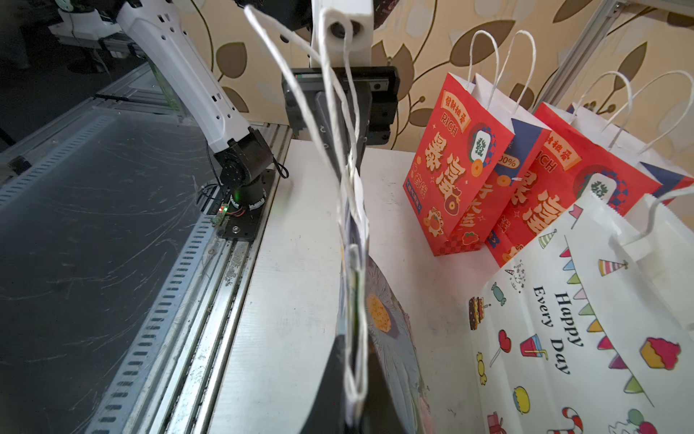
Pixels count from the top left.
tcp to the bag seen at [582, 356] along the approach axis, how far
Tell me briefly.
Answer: 7.8 centimeters or so.
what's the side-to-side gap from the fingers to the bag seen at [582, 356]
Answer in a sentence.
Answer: It comes to 20.1 centimeters right.
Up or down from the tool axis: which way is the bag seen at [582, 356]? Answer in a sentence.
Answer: You'd move down.
